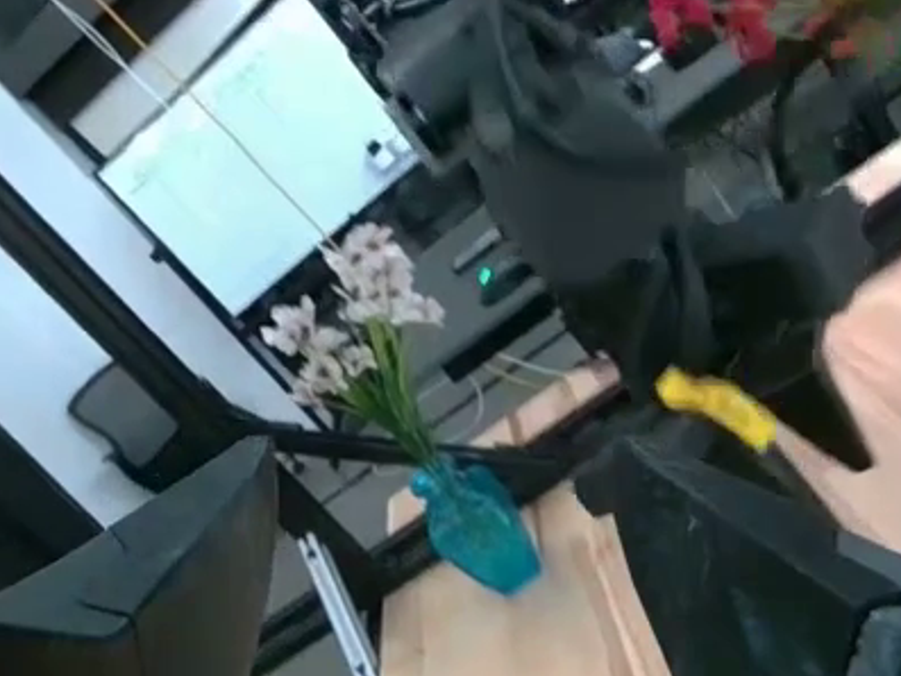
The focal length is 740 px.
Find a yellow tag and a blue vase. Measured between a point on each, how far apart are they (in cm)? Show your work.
Yellow tag: pixel (702, 395), depth ≈ 28.5 cm
Blue vase: pixel (480, 536), depth ≈ 61.1 cm
Gap in the image plane ≈ 14.8 cm
Depth gap = 61.1 - 28.5 = 32.6 cm
Straight-line distance = sqrt(gap in the image plane^2 + depth gap^2) = sqrt(14.8^2 + 32.6^2) = 35.8 cm
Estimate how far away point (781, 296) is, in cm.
28.7
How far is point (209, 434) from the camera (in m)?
0.70
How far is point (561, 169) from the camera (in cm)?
27.9
